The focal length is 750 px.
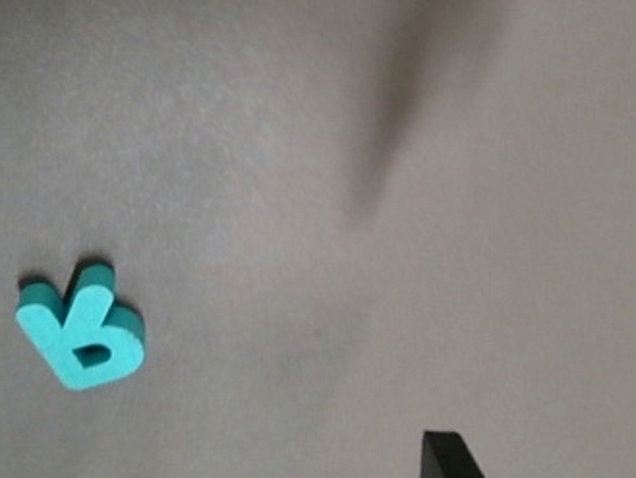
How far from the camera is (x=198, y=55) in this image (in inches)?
6.01

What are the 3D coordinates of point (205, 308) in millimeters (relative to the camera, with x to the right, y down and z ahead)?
(-30, 18, 200)

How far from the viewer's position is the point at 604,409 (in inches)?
10.25

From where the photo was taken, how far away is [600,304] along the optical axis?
0.226 meters

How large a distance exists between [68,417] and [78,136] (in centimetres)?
9.8

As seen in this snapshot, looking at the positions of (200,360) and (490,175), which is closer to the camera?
(490,175)

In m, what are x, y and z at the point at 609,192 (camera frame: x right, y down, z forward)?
(0.074, -0.012, 0.198)

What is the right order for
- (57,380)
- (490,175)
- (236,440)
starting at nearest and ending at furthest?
(490,175)
(57,380)
(236,440)

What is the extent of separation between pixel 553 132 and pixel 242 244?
8.0 cm

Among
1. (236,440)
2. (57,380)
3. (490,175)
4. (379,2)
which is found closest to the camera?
(379,2)

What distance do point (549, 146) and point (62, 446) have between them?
0.164m

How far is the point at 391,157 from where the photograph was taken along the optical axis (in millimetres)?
179

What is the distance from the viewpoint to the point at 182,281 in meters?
0.193

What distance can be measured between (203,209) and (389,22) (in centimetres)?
6.2

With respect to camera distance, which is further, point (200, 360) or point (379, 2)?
point (200, 360)

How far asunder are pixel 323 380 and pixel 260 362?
2.2 centimetres

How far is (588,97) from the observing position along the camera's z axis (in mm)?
177

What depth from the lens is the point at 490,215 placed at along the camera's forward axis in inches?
7.73

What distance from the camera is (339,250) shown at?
7.67 inches

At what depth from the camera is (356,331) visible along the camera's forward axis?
216 mm

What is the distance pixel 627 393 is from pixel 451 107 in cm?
13.6

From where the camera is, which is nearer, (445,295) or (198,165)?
(198,165)

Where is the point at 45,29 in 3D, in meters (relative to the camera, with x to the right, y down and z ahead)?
(-0.054, -0.042, 0.143)
